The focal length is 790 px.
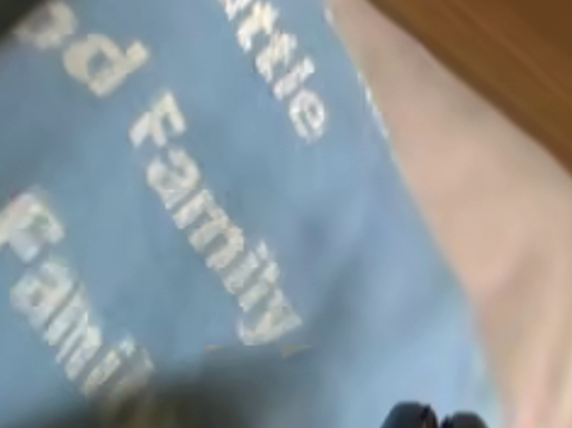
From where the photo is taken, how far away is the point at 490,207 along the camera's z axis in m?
0.192

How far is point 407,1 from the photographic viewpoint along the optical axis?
0.959 feet

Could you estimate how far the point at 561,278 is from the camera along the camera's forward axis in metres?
0.206

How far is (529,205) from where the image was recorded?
20.1 cm

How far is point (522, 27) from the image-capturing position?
330 millimetres

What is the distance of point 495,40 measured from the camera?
0.319 m

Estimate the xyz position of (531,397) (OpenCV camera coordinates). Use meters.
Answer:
(0.063, 0.047, 0.198)

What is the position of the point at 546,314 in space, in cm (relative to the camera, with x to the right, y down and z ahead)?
(6.8, 2.7, 20.2)

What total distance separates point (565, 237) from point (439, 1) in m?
0.131

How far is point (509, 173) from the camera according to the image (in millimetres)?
198

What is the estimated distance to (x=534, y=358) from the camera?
0.199 metres

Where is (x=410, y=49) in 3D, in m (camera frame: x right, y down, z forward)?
(0.030, -0.039, 0.186)

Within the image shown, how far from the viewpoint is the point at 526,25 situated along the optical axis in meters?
0.333
